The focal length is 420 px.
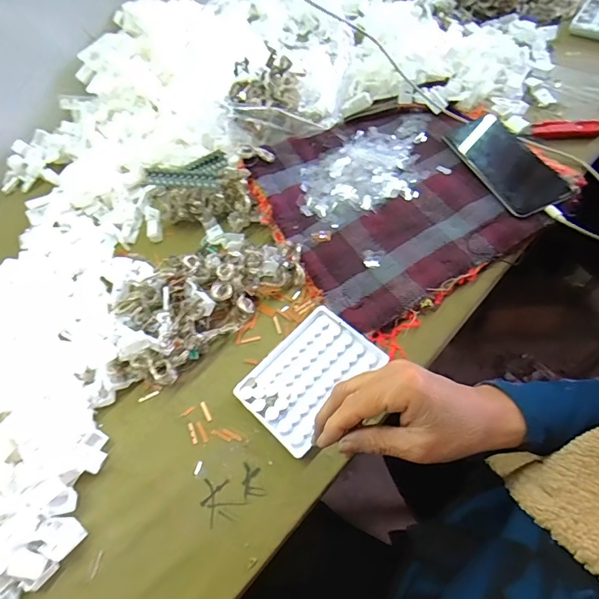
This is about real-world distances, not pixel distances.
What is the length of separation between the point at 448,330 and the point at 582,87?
0.46 meters

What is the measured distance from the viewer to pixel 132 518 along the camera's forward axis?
1.217 feet

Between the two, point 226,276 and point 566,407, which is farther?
point 226,276

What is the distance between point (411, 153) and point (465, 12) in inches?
15.36

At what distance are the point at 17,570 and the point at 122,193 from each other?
433 mm

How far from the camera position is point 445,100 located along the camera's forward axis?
0.57 metres

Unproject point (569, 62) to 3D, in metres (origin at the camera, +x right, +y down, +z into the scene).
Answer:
(0.414, -0.364, 0.638)

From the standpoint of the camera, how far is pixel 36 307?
48.2 centimetres

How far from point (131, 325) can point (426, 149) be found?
430 mm

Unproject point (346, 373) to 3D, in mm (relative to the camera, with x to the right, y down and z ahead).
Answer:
(46, 73, 409)

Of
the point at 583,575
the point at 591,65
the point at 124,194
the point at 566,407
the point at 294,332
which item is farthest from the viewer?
the point at 591,65

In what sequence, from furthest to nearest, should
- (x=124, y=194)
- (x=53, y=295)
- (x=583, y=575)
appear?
(x=124, y=194) > (x=53, y=295) > (x=583, y=575)

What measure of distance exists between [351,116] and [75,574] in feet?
2.03

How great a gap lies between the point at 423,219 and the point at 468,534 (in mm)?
329

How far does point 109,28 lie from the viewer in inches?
25.25

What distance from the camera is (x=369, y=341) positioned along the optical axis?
1.376 ft

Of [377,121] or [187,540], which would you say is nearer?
[187,540]

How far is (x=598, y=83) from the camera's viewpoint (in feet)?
1.99

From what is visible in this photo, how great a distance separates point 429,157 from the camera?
1.748 ft

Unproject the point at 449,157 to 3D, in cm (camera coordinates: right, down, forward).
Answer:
(19.0, -17.9, 52.4)

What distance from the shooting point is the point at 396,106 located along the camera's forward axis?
589 millimetres

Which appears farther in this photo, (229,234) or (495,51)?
(495,51)

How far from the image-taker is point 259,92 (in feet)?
1.93
